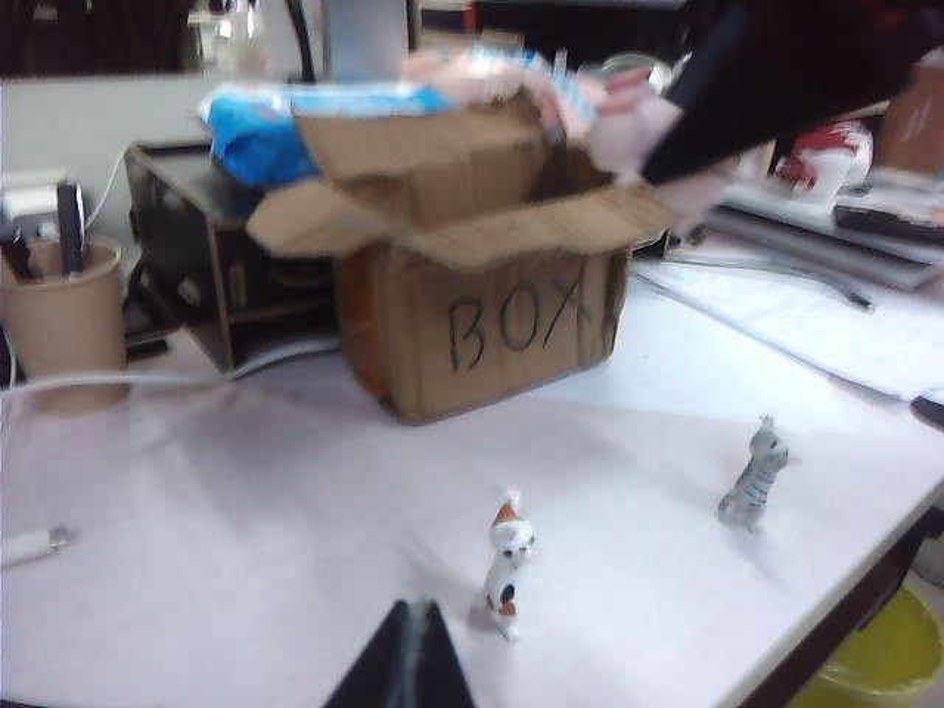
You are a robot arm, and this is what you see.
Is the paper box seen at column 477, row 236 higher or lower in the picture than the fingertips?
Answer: higher
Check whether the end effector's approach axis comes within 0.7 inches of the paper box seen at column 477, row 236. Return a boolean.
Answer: false
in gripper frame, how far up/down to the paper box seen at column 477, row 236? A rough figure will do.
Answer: down: 4 centimeters
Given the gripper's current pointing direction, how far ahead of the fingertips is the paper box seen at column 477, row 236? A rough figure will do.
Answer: approximately 27 centimeters
